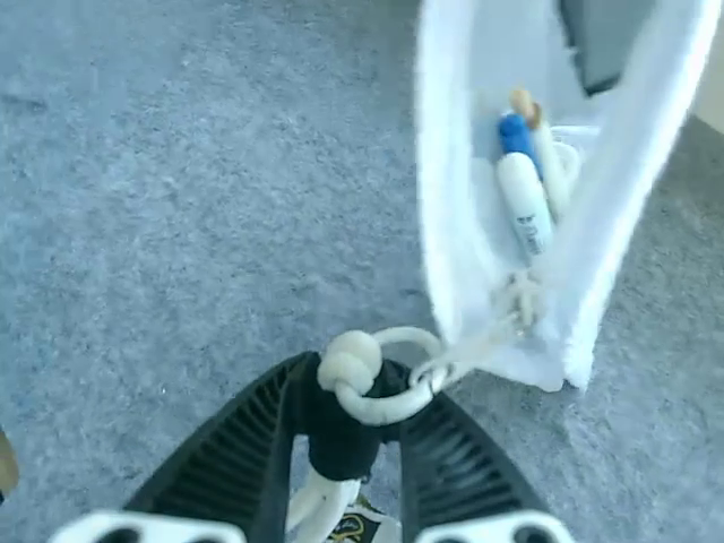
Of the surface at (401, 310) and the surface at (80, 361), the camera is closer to the surface at (80, 361).
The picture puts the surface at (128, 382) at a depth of twenty-two centimetres.
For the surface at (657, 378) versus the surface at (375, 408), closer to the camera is the surface at (375, 408).
